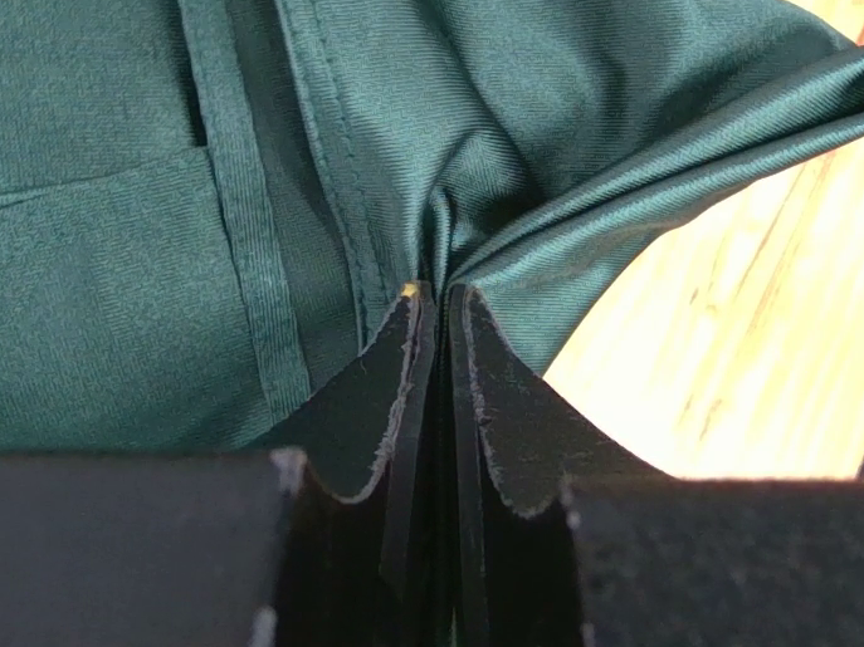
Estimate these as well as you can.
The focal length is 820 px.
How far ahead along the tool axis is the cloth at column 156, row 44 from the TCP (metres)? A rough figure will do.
0.03 m along the approach axis.
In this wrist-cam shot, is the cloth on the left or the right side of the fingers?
I'm going with left.
